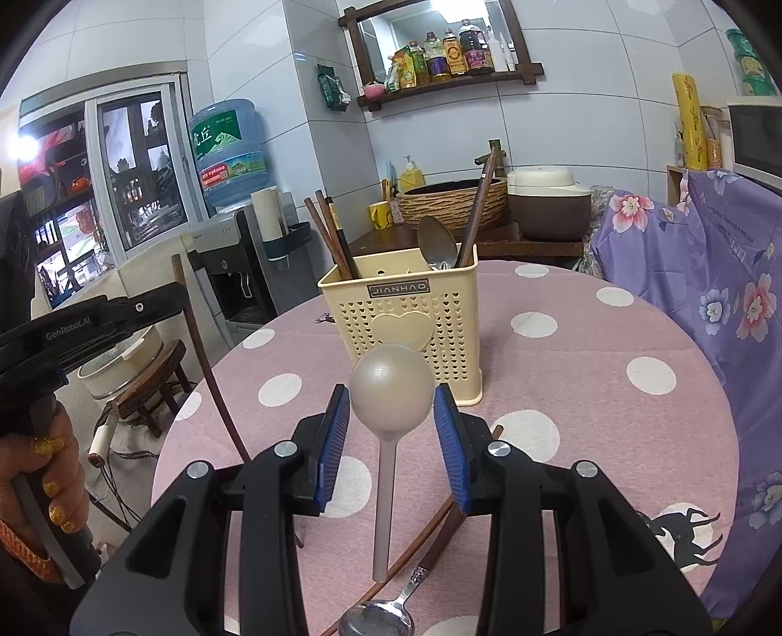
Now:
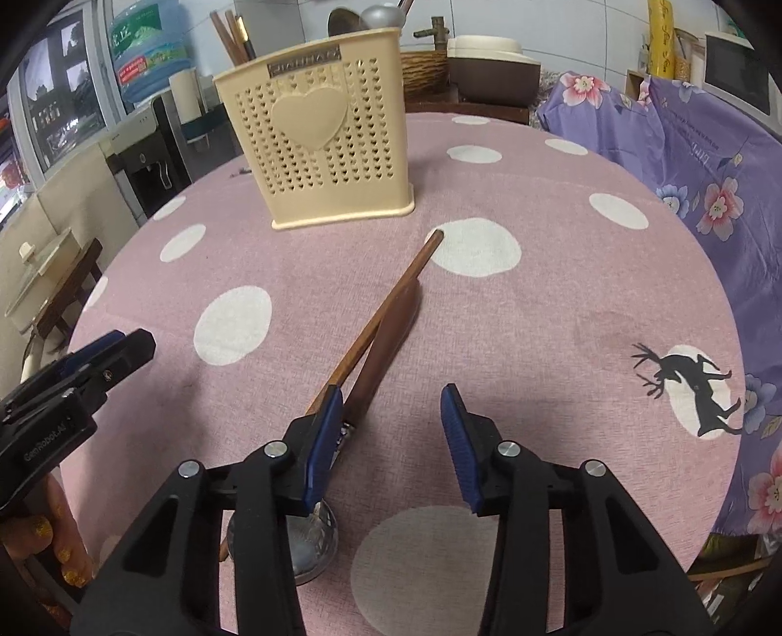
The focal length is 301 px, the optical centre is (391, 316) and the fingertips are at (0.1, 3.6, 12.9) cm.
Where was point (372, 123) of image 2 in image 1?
[453, 342]
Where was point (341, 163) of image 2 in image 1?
[427, 367]
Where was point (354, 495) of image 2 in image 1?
[423, 608]
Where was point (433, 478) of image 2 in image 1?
[472, 600]
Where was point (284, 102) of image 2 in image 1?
[382, 319]
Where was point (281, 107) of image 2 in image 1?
[380, 322]
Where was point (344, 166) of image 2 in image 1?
[429, 369]
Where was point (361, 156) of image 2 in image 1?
[443, 364]
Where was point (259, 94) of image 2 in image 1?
[360, 308]
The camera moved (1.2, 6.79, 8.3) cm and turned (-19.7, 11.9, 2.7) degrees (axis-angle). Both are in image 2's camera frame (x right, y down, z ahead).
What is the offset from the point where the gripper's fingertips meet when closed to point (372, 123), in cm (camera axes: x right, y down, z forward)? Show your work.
In image 1: (453, 342)
Lens distortion: too large to triangulate
Depth by eye ≈ 18.6 cm
Right of the camera ≈ -1.4 cm
Down from the camera ≈ -13.9 cm
Offset = (right, down, depth) - fingertips = (-1.4, -13.9, 18.6) - (0.1, 3.6, 12.9) = (-1.5, -17.5, 5.7) cm
If I closed now, would that point be between the fingertips? no
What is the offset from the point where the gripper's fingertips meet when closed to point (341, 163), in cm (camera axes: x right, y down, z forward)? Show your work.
In image 1: (427, 367)
Lens distortion: too large to triangulate
Depth by eye ≈ 21.5 cm
Right of the camera ≈ -4.0 cm
Down from the camera ≈ -12.1 cm
Offset = (right, down, depth) - fingertips = (-4.0, -12.1, 21.5) - (0.1, 3.6, 12.9) = (-4.1, -15.7, 8.6) cm
If I closed now, would that point be between the fingertips? no
